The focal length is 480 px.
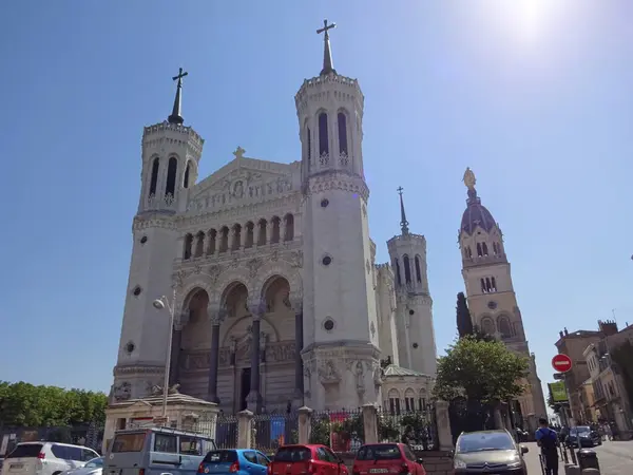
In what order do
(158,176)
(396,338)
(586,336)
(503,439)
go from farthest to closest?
(586,336) > (396,338) > (158,176) > (503,439)

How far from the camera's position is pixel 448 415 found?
19.0 metres

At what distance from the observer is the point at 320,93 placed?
36875 millimetres

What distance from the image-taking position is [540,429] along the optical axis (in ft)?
44.8

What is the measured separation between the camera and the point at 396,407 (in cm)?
4019

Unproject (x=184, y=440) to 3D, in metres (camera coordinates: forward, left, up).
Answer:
(14.44, 3.95, -6.06)

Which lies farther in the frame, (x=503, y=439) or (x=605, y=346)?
(x=605, y=346)

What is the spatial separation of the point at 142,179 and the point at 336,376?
77.6ft

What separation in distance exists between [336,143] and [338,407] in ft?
60.2

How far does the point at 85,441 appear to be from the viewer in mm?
28859

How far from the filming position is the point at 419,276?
190 feet

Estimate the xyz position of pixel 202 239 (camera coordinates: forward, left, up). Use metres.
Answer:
(38.78, 9.18, -0.13)

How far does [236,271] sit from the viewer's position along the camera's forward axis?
35.7 metres

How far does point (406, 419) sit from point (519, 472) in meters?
8.23

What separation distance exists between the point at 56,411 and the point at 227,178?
42.7m

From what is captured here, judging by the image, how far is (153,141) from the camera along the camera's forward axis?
41.1m

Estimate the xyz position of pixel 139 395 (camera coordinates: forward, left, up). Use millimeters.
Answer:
(32812, 11993, -10705)

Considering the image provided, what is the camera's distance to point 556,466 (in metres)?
13.1

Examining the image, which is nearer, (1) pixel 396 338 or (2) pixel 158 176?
(2) pixel 158 176

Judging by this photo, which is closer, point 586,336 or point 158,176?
point 158,176

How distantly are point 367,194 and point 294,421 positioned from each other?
1788 cm

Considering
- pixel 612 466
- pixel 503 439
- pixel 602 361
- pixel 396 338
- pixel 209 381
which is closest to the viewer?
pixel 503 439

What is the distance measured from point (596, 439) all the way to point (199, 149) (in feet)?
125
